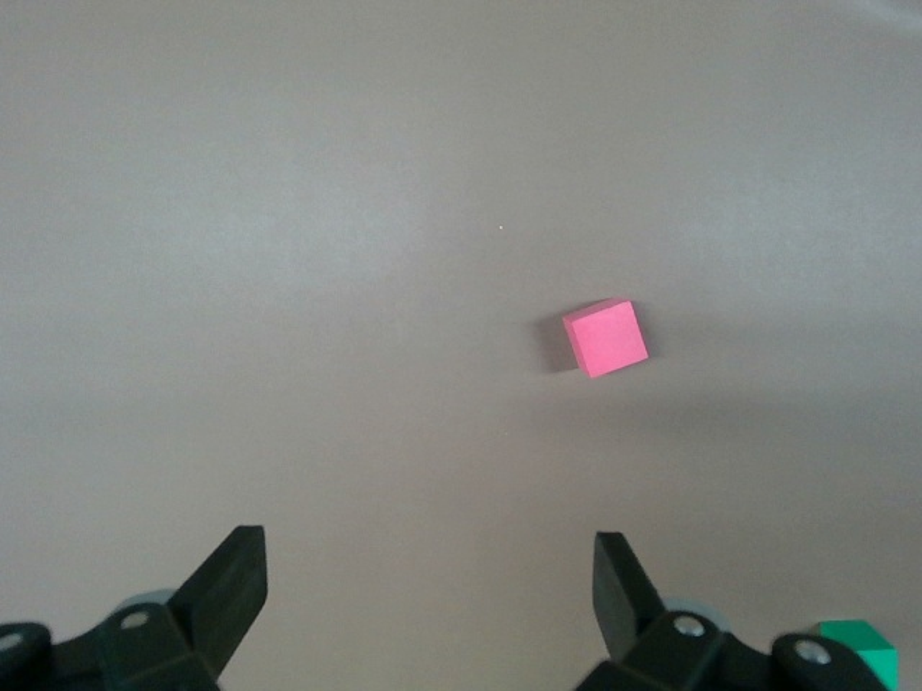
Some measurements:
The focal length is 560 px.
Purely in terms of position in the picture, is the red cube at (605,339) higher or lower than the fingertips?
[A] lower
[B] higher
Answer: B
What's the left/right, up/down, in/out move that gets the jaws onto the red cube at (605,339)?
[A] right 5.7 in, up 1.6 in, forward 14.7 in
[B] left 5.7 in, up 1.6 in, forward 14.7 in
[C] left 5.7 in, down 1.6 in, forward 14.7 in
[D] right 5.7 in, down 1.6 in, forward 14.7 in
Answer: A
